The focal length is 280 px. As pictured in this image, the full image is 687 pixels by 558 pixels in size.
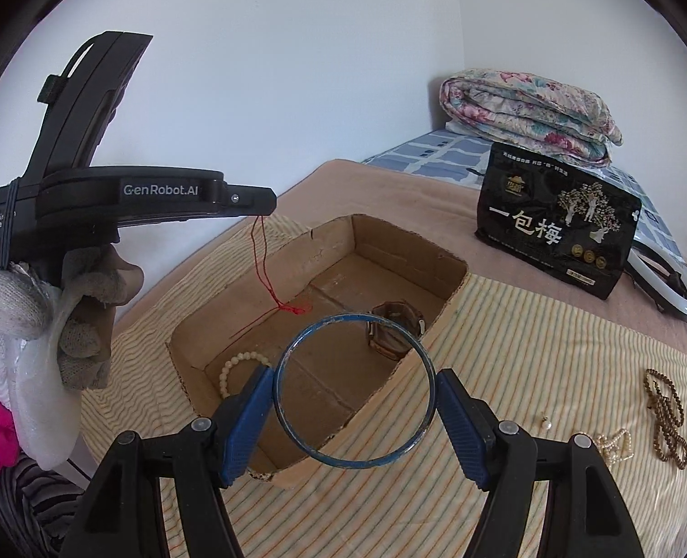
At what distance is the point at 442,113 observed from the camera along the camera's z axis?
1054 mm

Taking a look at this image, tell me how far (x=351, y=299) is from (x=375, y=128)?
0.649m

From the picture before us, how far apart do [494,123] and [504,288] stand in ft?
2.919

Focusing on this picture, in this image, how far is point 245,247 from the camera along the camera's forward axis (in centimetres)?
42.2

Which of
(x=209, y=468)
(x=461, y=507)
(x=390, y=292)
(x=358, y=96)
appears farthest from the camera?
(x=358, y=96)

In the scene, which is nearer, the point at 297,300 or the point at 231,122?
the point at 297,300

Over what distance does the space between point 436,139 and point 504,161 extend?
0.692m

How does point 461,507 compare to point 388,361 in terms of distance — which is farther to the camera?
point 388,361

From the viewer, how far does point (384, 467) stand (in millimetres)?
179

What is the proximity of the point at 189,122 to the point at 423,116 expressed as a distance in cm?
89.6

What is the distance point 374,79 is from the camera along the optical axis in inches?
25.49

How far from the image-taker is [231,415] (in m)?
0.078

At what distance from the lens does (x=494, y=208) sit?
34.1cm

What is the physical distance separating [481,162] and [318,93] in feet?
1.539

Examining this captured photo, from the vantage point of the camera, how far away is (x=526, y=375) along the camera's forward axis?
21.4cm

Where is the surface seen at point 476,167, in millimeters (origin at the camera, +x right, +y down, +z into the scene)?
(346, -299, 633)

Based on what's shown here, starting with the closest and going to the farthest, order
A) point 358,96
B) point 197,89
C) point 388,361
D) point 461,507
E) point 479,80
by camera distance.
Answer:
point 461,507 < point 388,361 < point 197,89 < point 358,96 < point 479,80

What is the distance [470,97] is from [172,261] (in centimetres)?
108.9

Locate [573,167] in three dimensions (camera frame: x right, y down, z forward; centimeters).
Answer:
(29.0, -14.9, 24.5)

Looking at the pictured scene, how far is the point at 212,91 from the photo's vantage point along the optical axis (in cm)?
35.9

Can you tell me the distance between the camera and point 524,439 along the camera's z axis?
0.190 feet

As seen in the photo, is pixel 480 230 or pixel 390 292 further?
pixel 480 230

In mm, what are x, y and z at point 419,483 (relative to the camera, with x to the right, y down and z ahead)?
(57, 154, 163)
